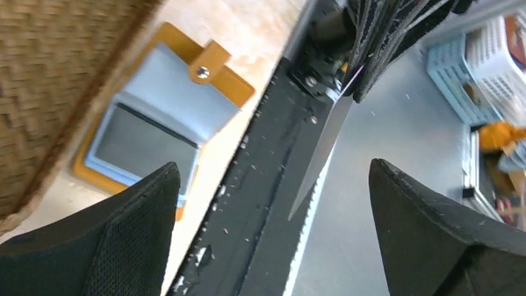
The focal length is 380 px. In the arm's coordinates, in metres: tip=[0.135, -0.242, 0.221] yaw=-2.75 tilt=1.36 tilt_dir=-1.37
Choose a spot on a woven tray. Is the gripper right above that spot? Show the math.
Woven tray: pixel (12, 58)
Going straight down, the gripper lands at: (98, 226)
Offset right in the picture ≈ -0.086 m
Offset up in the picture ≈ 0.112 m
Picture right, in the arm's axes = (cos(yaw), sin(yaw)) = (cos(-2.75), sin(-2.75)) = (-0.924, -0.382)
Picture up, in the arm's axes = (-sin(yaw), cos(yaw)) = (0.382, -0.924)
Move = offset right · picture right + offset up · picture up = -0.086 · (-0.924, -0.382) + 0.112 · (0.382, -0.924) = (0.122, -0.071) m
Target = tip + move = (0.135, -0.242) + (0.122, -0.071) = (0.257, -0.313) m
Distance to move = √(0.122² + (-0.071)²) = 0.141 m
Lined up (within 0.02 m)? 0.141 ≥ 0.02, so no
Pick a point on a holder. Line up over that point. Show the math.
Holder: pixel (210, 70)
Going straight down, the gripper lands at: (98, 226)
Offset right in the picture ≈ 0.045 m
Offset up in the picture ≈ 0.125 m
Picture right, in the arm's axes = (cos(yaw), sin(yaw)) = (cos(-2.75), sin(-2.75)) = (-0.924, -0.382)
Picture up, in the arm's axes = (-sin(yaw), cos(yaw)) = (0.382, -0.924)
Move = offset right · picture right + offset up · picture up = 0.045 · (-0.924, -0.382) + 0.125 · (0.382, -0.924) = (0.006, -0.133) m
Target = tip + move = (0.135, -0.242) + (0.006, -0.133) = (0.141, -0.375) m
Distance to move = √(0.006² + (-0.133)²) = 0.133 m
Lined up before the move (within 0.02 m)? 0.133 ≥ 0.02, so no
